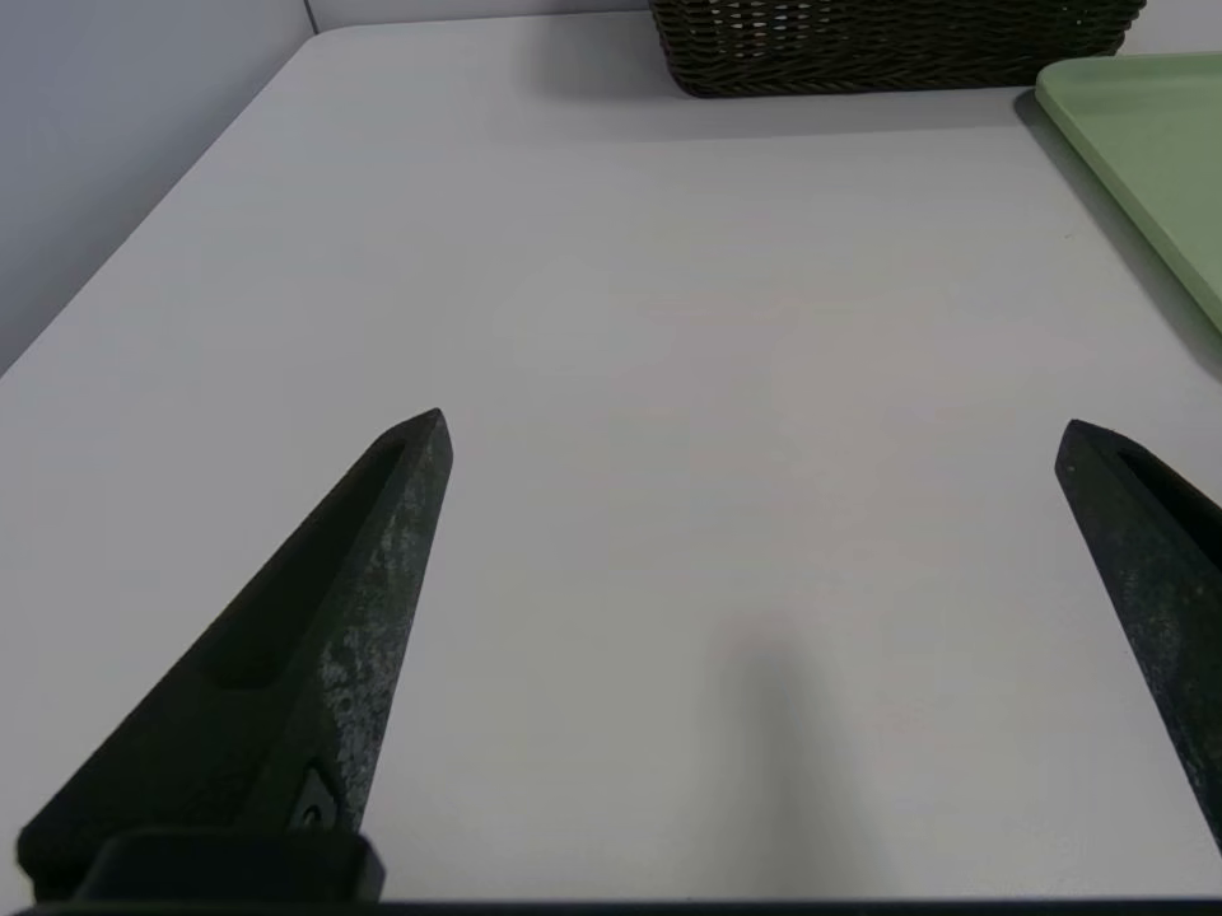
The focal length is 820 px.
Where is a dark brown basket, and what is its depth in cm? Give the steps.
Position in the image: (749, 46)
Edge pixels: (663, 48), (1116, 48)
Span in the image = 1116 − 663 = 453 px
Real span ≈ 23.3 cm
Distance = focal length × real span ÷ span in the image = 820 × 23.3 ÷ 453 = 42.2 cm
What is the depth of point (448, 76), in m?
0.483
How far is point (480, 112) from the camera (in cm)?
43.9
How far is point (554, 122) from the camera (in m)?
0.426
